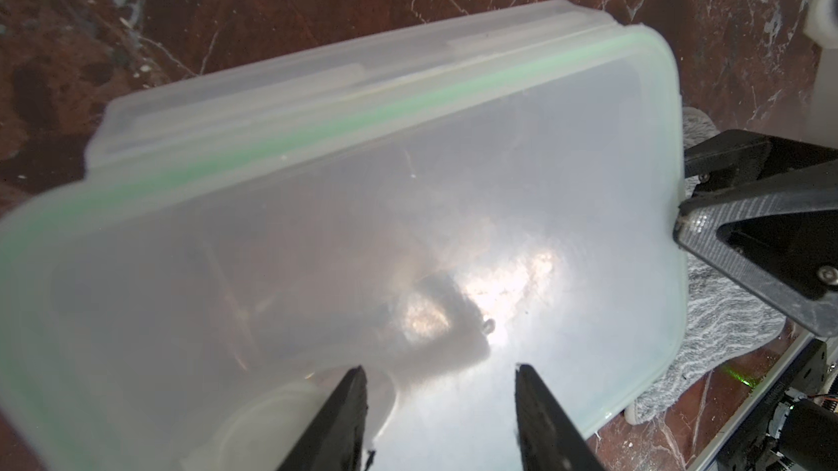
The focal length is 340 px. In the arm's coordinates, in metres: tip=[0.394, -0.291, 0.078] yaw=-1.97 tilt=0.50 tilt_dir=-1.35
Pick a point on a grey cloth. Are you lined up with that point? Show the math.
Grey cloth: pixel (730, 323)
Where the gripper would land: (410, 333)
Gap right in the image ≈ 0.321 m
Gap up in the image ≈ -0.098 m (measured in the arm's xy plane; from this camera angle, the point appears above the landing spot)
Image right, in the arm's axes = (cos(yaw), sin(yaw)) = (cos(-1.97), sin(-1.97)) = (-0.389, -0.921)
Image up, in the arm's axes = (-sin(yaw), cos(yaw)) = (0.921, -0.389)
Move = gap right × image right + gap up × image up = 0.321 × (-0.389, -0.921) + (-0.098) × (0.921, -0.389) = (-0.215, -0.258) m
New position = tip + move = (0.394, -0.291) + (-0.215, -0.258) = (0.179, -0.549) m
Distance to move = √((-0.215)² + (-0.258)²) = 0.336 m
Lined up (within 0.02 m)? 0.336 ≥ 0.02, so no
